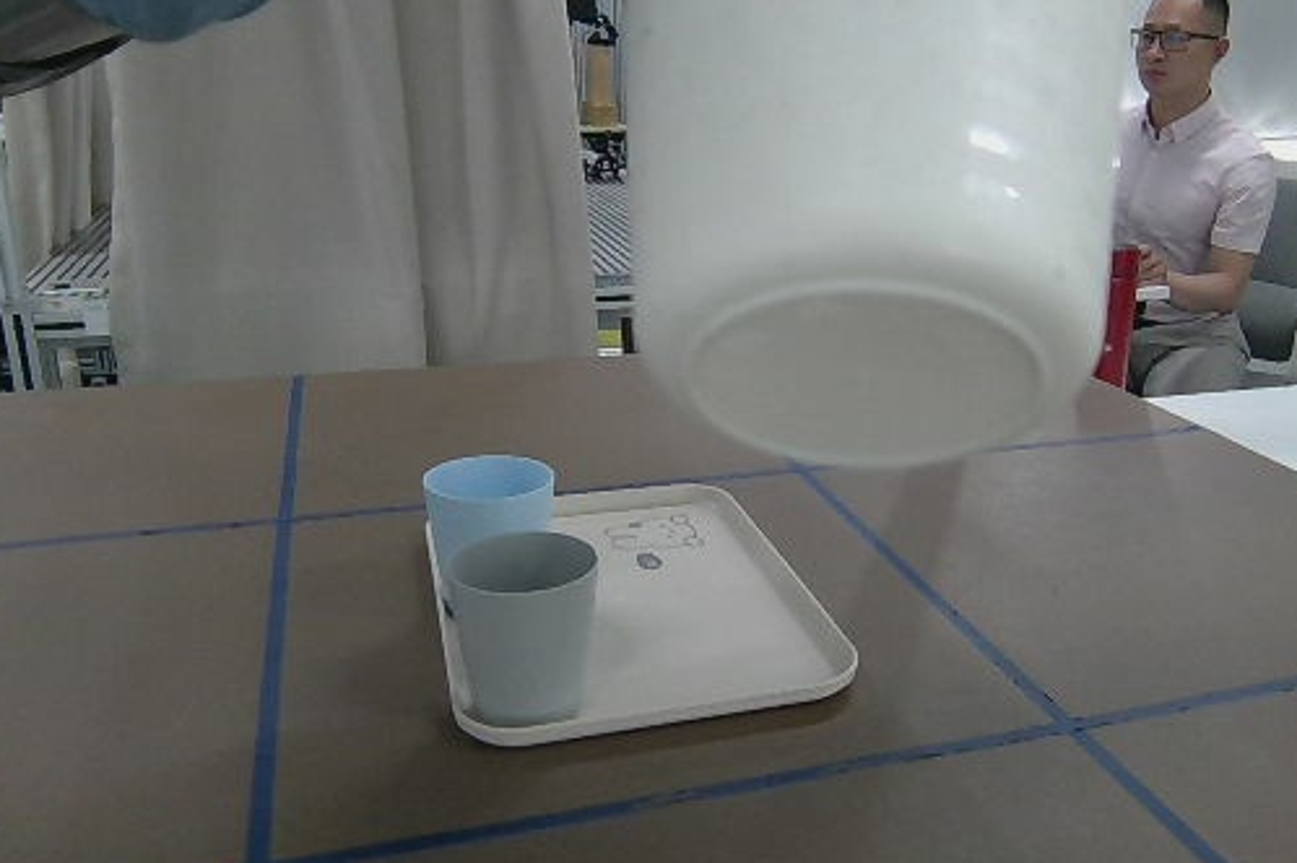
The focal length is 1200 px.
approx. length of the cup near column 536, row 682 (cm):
9.9
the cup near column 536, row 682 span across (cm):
6.7
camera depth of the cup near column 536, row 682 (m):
0.604
